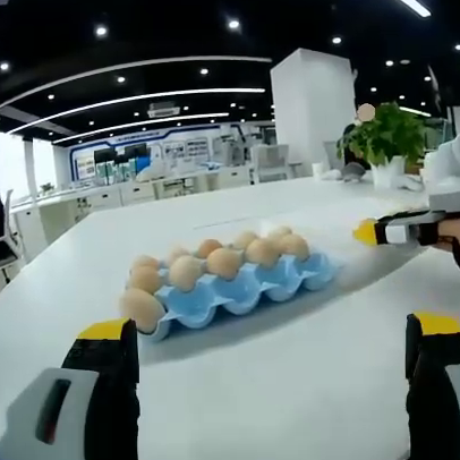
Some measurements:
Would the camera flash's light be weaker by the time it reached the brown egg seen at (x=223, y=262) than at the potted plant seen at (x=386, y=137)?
No
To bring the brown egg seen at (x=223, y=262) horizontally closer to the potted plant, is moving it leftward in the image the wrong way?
Yes
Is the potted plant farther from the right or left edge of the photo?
Left
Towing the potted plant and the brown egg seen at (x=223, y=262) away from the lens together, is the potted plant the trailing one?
No
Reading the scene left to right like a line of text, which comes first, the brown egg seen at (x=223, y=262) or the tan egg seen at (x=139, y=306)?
The tan egg
